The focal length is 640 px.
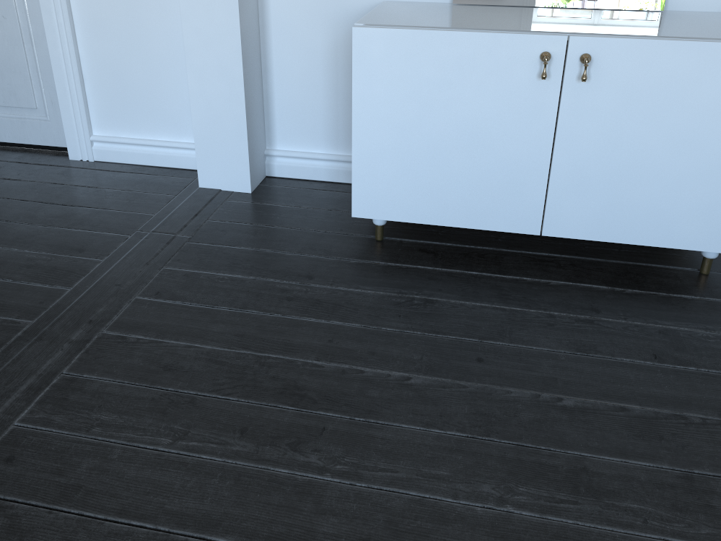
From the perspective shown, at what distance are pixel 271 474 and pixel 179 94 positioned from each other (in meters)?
1.78

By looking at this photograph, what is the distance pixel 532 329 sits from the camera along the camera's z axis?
177 cm

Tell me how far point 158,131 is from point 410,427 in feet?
6.02

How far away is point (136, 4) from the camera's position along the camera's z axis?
2420mm

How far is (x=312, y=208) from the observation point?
2.41m

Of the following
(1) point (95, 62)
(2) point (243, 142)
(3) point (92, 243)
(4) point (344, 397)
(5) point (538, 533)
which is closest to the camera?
(5) point (538, 533)

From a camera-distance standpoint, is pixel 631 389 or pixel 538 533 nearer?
pixel 538 533

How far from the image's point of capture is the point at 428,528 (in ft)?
4.07

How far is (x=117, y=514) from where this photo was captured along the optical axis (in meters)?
1.26

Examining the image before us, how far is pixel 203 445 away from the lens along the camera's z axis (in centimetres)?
140

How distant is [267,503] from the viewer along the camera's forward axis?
4.20 feet

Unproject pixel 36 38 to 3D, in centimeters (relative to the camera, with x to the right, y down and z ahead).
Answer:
(-140, -99, 264)

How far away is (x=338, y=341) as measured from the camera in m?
1.71

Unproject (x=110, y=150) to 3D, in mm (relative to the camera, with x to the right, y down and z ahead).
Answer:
(-1104, -527, 2759)

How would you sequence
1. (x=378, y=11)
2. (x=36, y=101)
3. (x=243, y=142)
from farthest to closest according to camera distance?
(x=378, y=11) > (x=36, y=101) > (x=243, y=142)

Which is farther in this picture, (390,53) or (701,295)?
(701,295)

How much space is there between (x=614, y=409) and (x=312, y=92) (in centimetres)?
160

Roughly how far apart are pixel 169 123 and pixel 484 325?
1645mm

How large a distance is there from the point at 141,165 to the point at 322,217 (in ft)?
3.17

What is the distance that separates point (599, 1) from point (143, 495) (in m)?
1.96

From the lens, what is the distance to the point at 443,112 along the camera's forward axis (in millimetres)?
1836

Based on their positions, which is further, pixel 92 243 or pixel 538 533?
pixel 92 243

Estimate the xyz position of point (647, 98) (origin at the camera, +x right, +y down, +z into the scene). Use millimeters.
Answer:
(789, -470, 1705)
